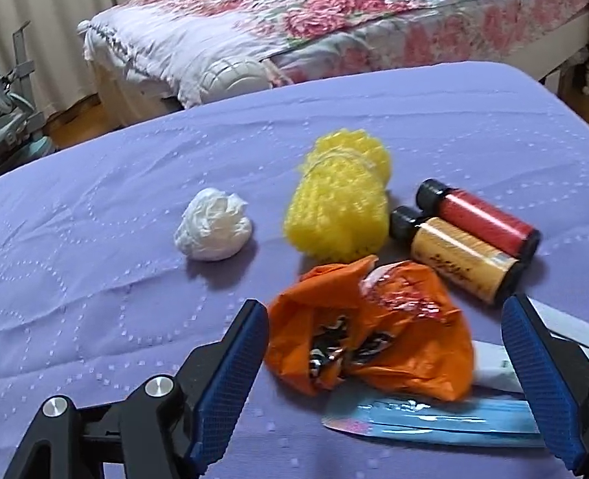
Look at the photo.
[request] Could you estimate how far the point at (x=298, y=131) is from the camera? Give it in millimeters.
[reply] 309mm
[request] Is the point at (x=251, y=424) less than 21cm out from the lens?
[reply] Yes
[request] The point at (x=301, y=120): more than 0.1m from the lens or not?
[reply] Yes
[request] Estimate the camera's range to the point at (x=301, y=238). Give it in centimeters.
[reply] 19.3cm
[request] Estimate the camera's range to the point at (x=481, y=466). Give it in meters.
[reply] 0.120m
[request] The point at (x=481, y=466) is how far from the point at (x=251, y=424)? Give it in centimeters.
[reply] 9.4cm
